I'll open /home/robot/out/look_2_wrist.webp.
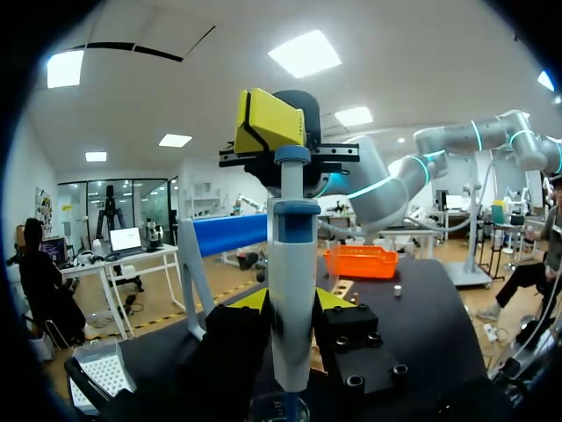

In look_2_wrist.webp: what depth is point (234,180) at 5.51 m.
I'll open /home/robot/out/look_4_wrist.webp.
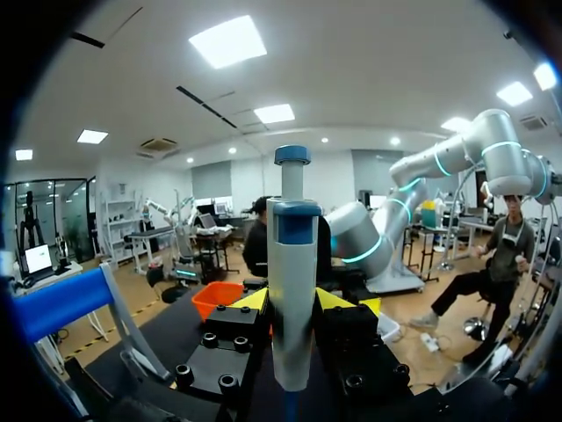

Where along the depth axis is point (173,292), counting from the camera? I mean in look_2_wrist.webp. Looks like 2.10 m.
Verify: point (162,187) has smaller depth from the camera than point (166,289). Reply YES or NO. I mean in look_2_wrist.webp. NO
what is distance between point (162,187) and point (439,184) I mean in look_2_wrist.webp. Roughly 8.38 m.
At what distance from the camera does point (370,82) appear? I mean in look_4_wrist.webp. The camera is 1.76 m from point (370,82).
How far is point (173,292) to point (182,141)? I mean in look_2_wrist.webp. 2.89 m
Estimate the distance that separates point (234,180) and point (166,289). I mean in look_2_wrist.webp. Close to 4.02 m.
